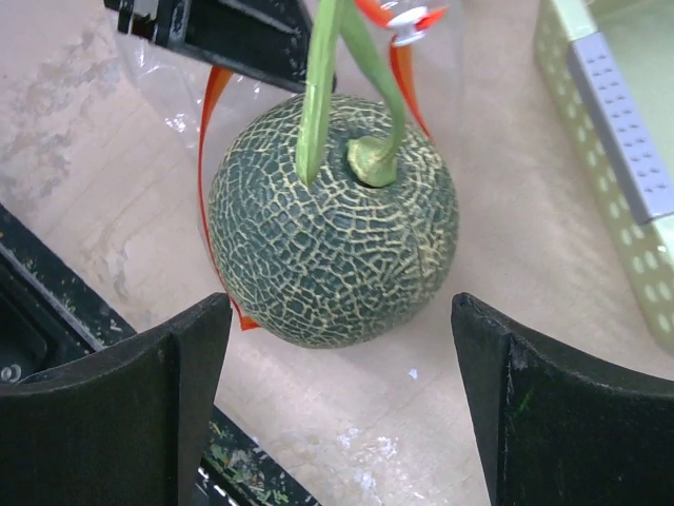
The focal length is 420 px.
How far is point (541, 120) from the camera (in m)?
0.25
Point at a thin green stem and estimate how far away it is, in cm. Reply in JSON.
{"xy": [314, 120], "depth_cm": 10.7}
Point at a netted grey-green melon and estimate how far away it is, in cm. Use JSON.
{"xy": [333, 260], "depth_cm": 14.9}
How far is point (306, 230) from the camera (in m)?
0.15
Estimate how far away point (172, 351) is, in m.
0.10
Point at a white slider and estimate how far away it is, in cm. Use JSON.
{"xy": [403, 23], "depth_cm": 16.2}
